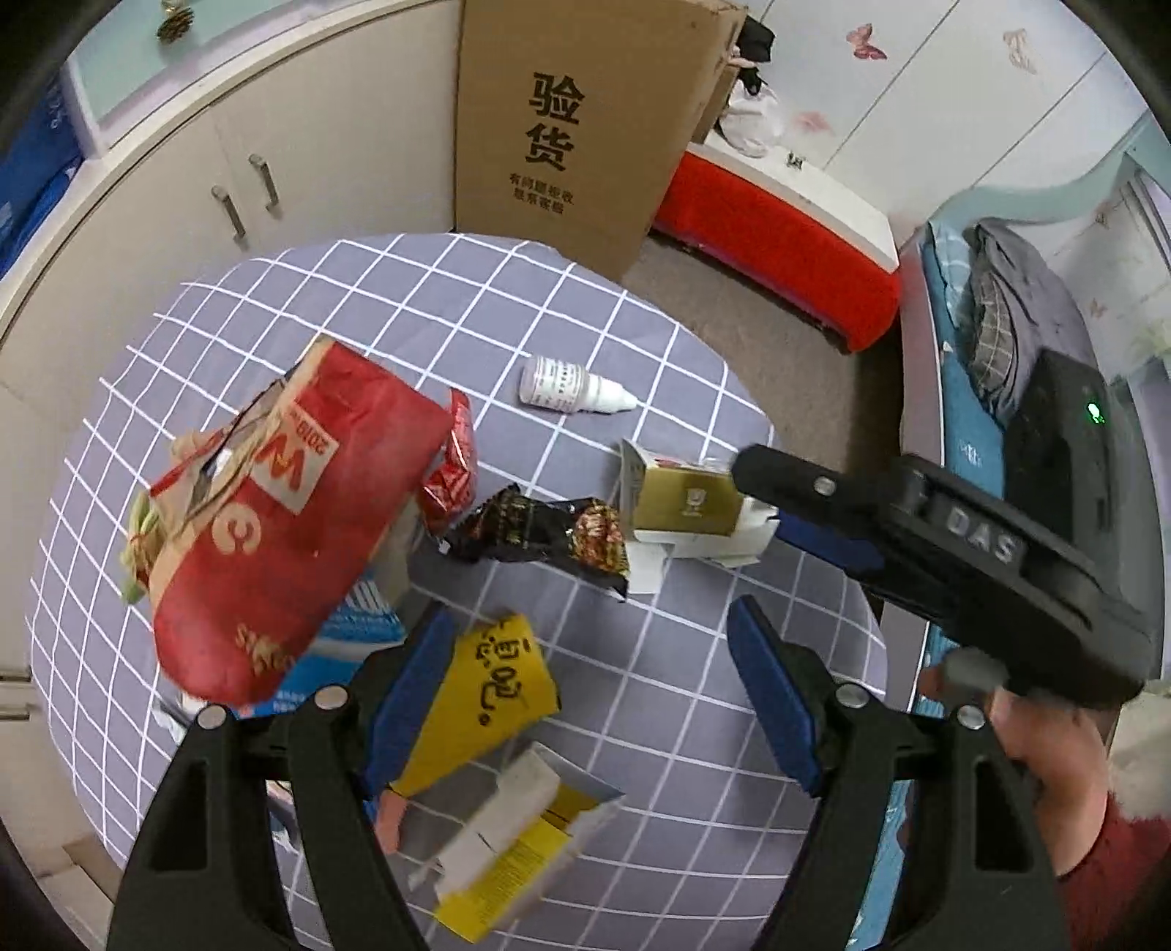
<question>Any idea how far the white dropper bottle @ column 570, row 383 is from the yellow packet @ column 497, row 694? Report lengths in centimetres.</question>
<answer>That's roughly 14.2cm.</answer>
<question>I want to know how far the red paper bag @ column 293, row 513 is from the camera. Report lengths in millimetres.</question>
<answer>I'd say 109mm.</answer>
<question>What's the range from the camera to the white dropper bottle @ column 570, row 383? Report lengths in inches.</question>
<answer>I'd estimate 8.3in.</answer>
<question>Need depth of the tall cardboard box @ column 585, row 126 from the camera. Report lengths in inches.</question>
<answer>It's about 24.8in away.</answer>
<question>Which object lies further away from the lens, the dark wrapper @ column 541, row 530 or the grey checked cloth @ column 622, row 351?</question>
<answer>The more distant is the grey checked cloth.</answer>
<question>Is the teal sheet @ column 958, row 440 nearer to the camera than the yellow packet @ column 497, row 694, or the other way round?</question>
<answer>The yellow packet is nearer.</answer>
